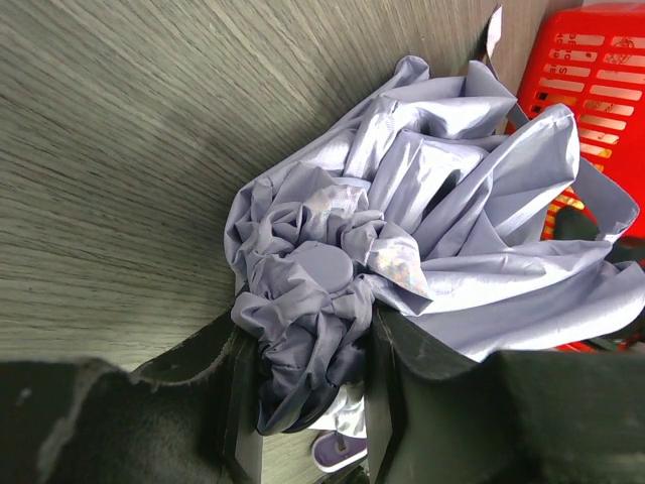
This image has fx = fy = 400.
Find out if point [373, 326] is farther than 10 in from the camera
(Y/N) Answer: N
So how much further back is point [406, 47] than point [337, 132], then in inches? Answer: 1.7 in
So how far is point [406, 47] from point [373, 326] in inches? Answer: 6.4 in
depth from camera for point [413, 308]
Use inches. Answer: 4.7 in
